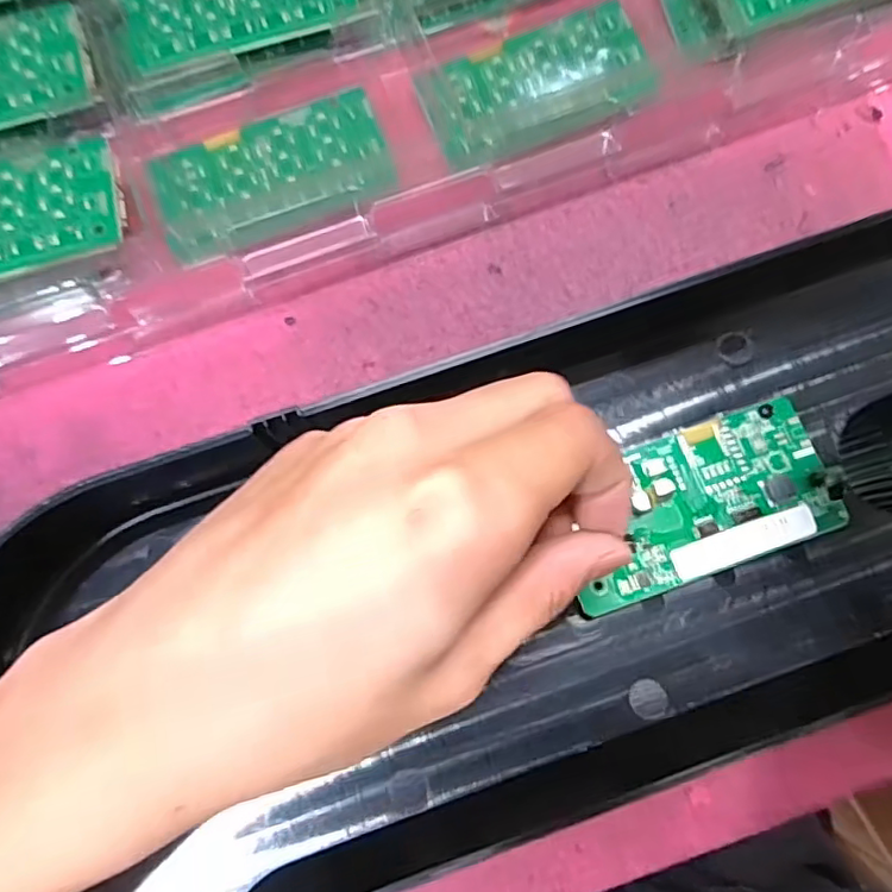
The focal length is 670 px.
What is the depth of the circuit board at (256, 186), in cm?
26.8
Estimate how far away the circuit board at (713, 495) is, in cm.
22.9
